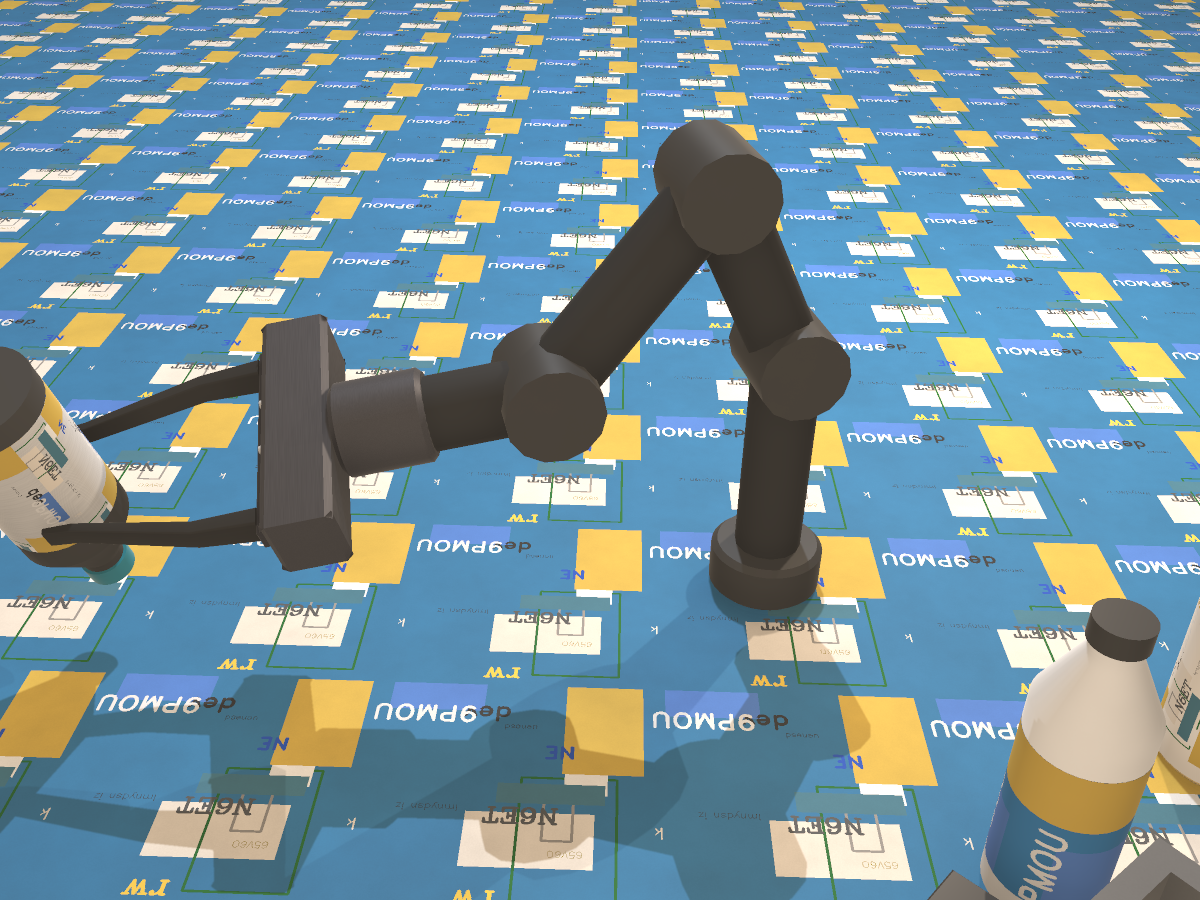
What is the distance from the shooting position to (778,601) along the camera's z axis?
2.714 feet

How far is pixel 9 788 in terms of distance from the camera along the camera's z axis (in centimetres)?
68.8

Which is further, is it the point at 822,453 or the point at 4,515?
the point at 822,453

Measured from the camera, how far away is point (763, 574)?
817 millimetres

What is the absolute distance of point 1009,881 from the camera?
62.2 cm

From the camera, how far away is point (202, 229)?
1.400 meters

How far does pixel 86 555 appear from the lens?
713 millimetres

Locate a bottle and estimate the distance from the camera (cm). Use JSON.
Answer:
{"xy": [53, 477], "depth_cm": 66.4}

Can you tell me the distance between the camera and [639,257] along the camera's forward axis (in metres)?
0.680

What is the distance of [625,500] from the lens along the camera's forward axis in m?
0.946

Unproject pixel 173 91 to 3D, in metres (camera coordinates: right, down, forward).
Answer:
(-0.665, -0.559, 1.873)

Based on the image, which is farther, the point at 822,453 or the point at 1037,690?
the point at 822,453

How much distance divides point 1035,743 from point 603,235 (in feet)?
3.086

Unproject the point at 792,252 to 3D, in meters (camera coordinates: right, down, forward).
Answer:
(0.221, -0.226, 1.377)

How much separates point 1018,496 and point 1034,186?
76.7 cm

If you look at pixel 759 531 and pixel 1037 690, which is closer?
pixel 1037 690

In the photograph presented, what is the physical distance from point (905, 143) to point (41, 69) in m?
1.385

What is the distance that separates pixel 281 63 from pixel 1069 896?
6.029 ft
